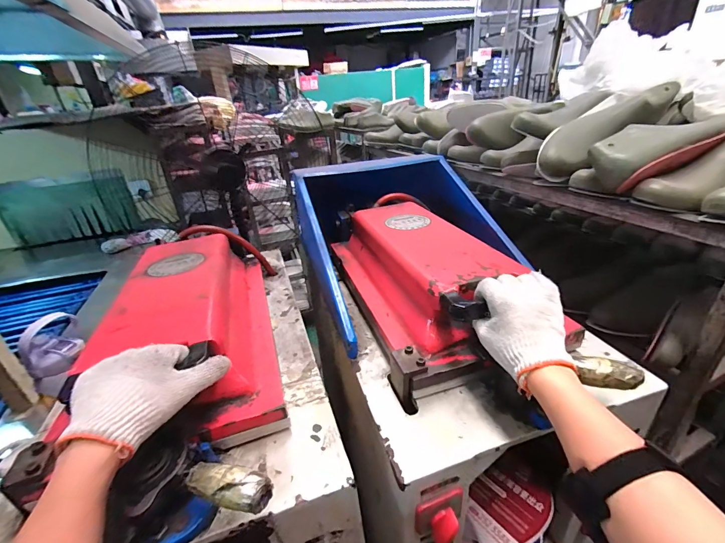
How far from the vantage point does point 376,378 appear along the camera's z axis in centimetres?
51.8

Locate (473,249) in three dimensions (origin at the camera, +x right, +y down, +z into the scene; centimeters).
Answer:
(18.8, -3.8, 57.8)

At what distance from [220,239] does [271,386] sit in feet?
1.316

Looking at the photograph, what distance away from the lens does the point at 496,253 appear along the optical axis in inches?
21.89

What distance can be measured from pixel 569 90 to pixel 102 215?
76.42 inches

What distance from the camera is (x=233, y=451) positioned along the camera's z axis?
1.404 ft

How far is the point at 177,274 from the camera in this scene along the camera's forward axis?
0.589 m

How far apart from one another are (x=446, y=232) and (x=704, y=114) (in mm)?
465

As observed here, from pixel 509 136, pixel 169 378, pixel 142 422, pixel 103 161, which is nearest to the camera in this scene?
pixel 142 422

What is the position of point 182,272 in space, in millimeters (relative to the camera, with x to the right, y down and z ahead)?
(-314, 1, 597)

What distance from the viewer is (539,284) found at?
1.437 ft

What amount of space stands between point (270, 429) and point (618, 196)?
61.8 centimetres

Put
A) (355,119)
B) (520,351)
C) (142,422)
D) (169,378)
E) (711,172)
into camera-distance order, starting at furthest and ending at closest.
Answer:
(355,119) > (711,172) > (520,351) > (169,378) > (142,422)

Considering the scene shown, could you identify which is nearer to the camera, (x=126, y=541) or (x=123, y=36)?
(x=126, y=541)

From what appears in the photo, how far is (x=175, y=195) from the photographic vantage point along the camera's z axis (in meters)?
1.536

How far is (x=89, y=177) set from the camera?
5.053 feet

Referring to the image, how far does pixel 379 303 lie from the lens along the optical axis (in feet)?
2.016

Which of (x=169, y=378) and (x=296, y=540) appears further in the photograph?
(x=296, y=540)

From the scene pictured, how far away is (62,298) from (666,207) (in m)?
1.658

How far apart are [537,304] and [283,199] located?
1.853 metres

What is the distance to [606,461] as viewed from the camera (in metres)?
0.280

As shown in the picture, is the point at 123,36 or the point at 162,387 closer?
the point at 162,387

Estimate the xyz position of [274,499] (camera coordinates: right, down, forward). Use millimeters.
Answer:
(-96, 249, 373)
